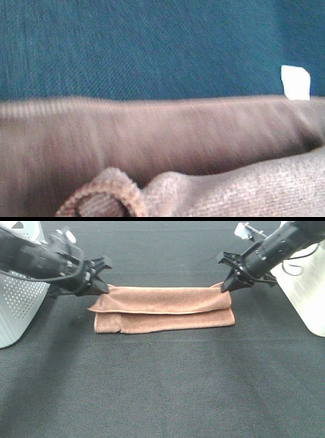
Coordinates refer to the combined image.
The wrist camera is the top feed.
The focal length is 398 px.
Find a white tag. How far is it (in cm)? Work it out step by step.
Pixel: (296, 80)
Edges: (295, 66), (295, 100)
Apparent size = 100 - 66 = 34 px
Actual size: about 2.9 cm
Distance = focal length * actual size / apparent size = 398 * 2.9 / 34 = 33.9 cm
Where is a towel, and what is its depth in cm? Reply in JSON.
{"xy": [125, 154], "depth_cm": 21.8}
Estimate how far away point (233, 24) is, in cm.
29.4
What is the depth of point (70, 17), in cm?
21.8
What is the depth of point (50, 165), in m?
0.193
